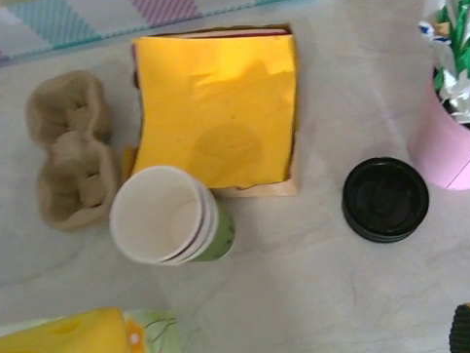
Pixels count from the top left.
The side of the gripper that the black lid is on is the right.
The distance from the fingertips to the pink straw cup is 268 millimeters.
